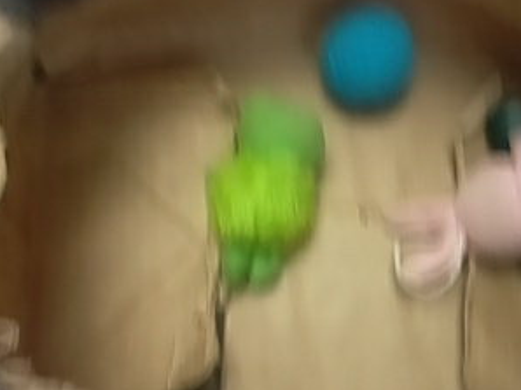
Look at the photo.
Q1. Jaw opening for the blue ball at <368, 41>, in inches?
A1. 1.5 inches

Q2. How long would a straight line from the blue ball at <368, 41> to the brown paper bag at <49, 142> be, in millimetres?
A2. 147 millimetres

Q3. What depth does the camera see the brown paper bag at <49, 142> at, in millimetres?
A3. 261 millimetres

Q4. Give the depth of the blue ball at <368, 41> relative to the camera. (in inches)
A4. 9.2 inches

